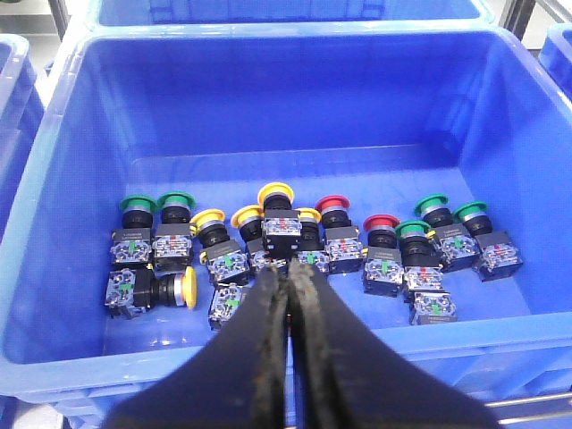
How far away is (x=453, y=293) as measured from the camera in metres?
0.43

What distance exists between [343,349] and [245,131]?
455 millimetres

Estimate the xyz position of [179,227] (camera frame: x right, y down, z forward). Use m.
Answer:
(-0.106, 0.032, 0.433)

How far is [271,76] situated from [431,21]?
0.565 ft

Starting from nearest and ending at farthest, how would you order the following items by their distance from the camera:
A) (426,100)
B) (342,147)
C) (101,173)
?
(101,173) → (426,100) → (342,147)

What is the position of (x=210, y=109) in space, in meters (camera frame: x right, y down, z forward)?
(-0.084, -0.094, 0.484)

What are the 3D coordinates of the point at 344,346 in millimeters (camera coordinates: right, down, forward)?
(10, 27, 78)

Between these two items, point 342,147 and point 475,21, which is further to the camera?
point 342,147

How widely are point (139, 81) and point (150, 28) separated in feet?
0.18

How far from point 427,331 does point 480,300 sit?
0.22 metres

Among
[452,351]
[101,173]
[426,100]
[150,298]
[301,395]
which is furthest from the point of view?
[426,100]

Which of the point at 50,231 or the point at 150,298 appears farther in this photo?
the point at 150,298

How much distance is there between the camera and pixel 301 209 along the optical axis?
45.3 centimetres

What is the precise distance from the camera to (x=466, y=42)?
45.4cm

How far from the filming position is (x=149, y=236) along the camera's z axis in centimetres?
42.5

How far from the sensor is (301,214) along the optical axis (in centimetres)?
45.2

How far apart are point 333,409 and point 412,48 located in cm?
44.6

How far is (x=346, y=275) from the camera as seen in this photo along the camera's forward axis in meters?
0.44

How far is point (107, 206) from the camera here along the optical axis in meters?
0.43

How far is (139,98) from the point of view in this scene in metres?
0.46

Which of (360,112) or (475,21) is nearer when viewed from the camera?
(475,21)

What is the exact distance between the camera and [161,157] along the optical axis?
52.9 cm

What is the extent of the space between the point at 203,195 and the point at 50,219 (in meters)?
0.21
